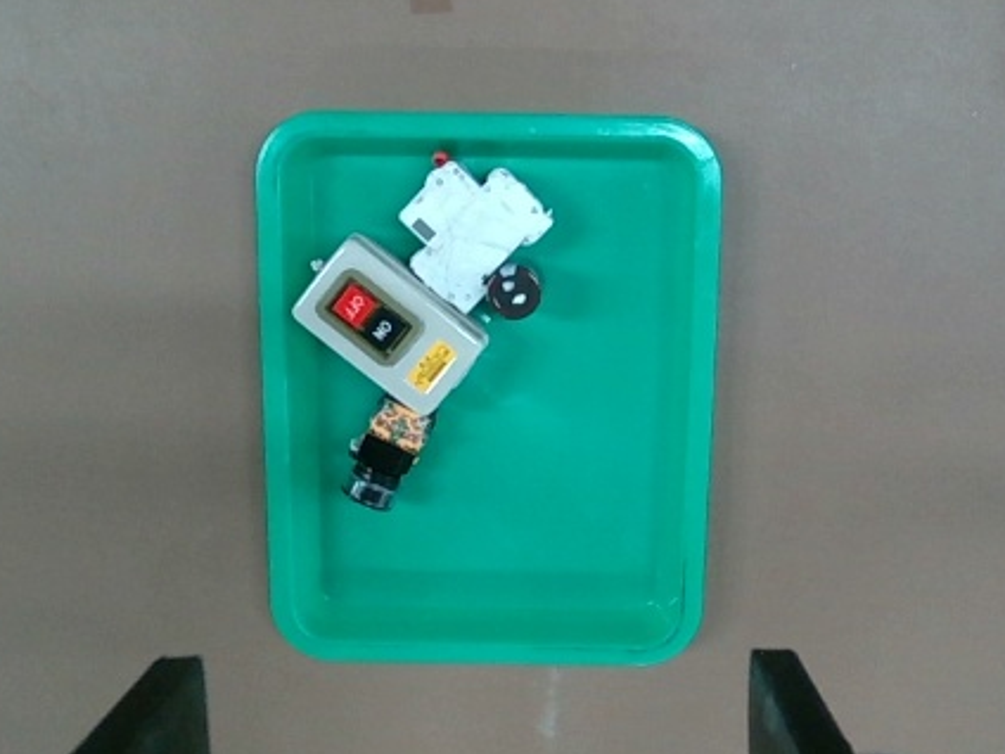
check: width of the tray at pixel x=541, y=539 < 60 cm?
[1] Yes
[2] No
1
